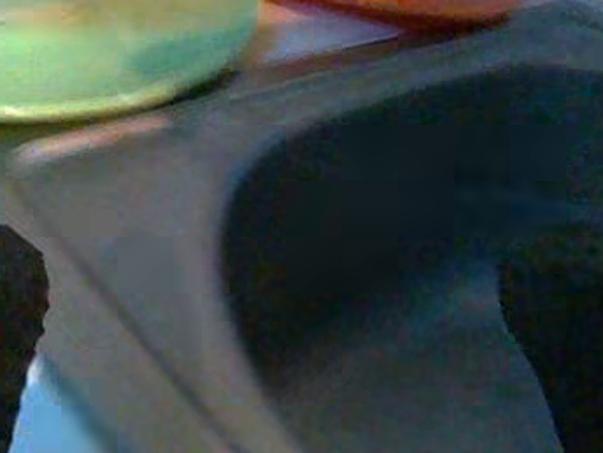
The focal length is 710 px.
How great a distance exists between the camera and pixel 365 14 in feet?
1.138

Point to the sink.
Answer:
(460, 281)

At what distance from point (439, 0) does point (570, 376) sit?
0.316 metres

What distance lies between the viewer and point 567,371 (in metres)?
0.091

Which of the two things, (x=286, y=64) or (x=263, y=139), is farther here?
(x=286, y=64)

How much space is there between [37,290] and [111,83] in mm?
141

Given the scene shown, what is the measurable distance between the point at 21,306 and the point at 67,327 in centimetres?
7.2

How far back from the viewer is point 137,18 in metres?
0.258

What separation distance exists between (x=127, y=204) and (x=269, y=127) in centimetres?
7.2

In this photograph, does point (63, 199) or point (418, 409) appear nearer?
point (63, 199)

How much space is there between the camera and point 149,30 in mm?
255

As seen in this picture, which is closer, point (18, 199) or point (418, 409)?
point (18, 199)

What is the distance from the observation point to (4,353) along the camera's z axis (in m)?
0.081

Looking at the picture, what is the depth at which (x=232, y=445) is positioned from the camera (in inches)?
5.64

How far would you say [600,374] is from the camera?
0.085 metres

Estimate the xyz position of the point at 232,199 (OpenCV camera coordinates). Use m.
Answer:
(-0.022, -0.009, 0.218)

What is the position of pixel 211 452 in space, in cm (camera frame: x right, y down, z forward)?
(-1.8, 4.5, 14.0)

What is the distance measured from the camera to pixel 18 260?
0.088m
